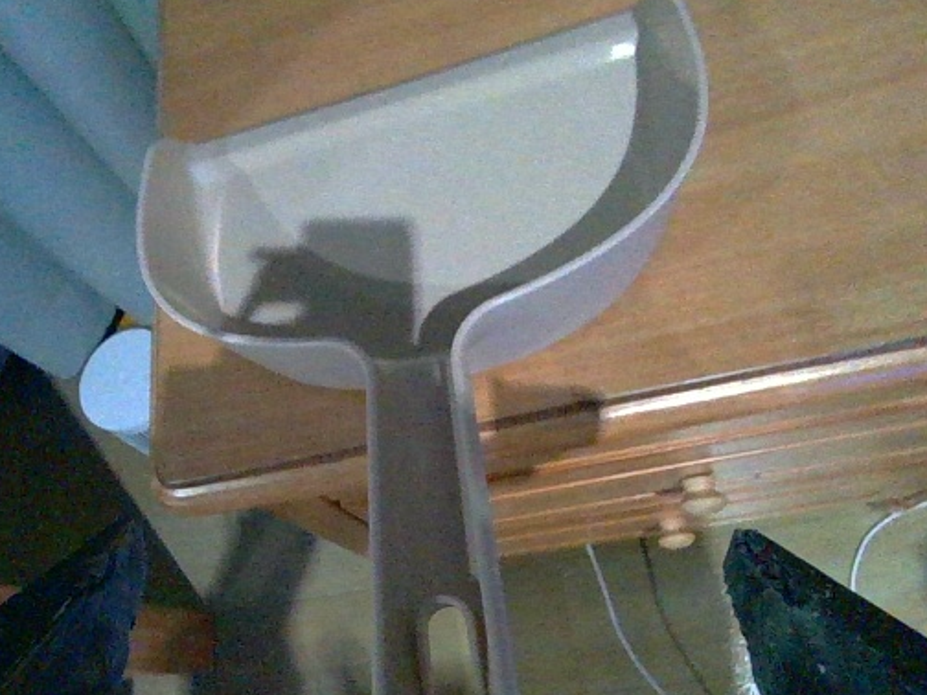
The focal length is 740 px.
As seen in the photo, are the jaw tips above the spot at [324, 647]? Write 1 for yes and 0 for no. 1
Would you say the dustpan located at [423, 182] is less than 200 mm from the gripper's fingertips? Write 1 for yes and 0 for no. 0
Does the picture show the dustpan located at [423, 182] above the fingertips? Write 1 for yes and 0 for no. 1
